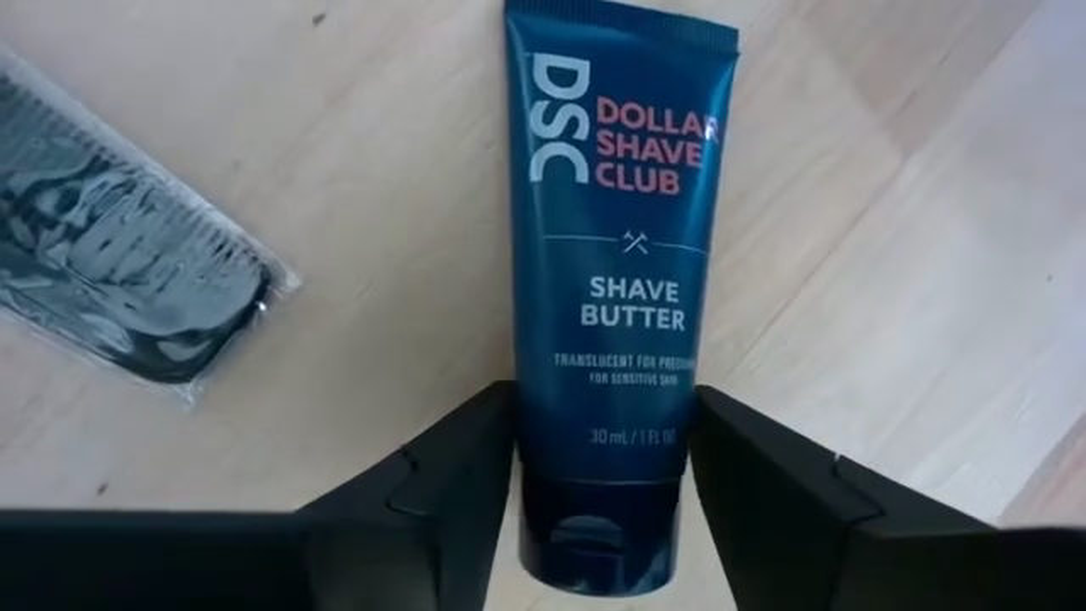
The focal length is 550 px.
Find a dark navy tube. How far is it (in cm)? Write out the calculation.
Position in the image: (620, 68)
Edges: (515, 297), (703, 297)
Apparent span = 703 − 515 = 188 px
Physical span ≈ 3.1 cm
Depth = focal length × physical span / apparent span = 550 × 3.1 / 188 = 9.1 cm
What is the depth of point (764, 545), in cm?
7.5
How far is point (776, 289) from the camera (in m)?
0.112
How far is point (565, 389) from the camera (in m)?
0.088
